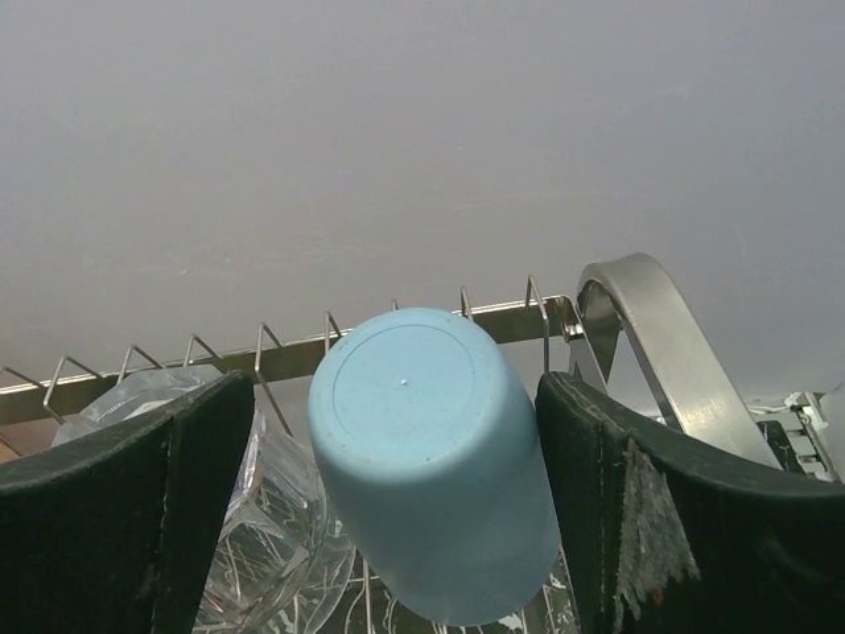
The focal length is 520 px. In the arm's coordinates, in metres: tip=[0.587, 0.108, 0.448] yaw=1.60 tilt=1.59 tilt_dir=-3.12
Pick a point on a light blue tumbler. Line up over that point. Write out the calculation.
Light blue tumbler: at (427, 443)
Going straight down, the gripper lands at: (395, 380)
Error right in the picture ≈ 0.011 m
Error up in the picture ≈ -0.029 m
Picture right, in the arm's axes = (cos(yaw), sin(yaw)) = (cos(1.60), sin(1.60)) = (-0.029, 1.000)
Picture up, in the arm's axes = (-sin(yaw), cos(yaw)) = (-1.000, -0.029)
Move = error right × picture right + error up × picture up = 0.011 × (-0.029, 1.000) + (-0.029) × (-1.000, -0.029) = (0.029, 0.012) m
Target = tip + move = (0.587, 0.108) + (0.029, 0.012) = (0.616, 0.120) m
Distance to move = √(0.029² + 0.012²) = 0.031 m
Already lined up (within 0.02 m)? 0.031 ≥ 0.02, so no
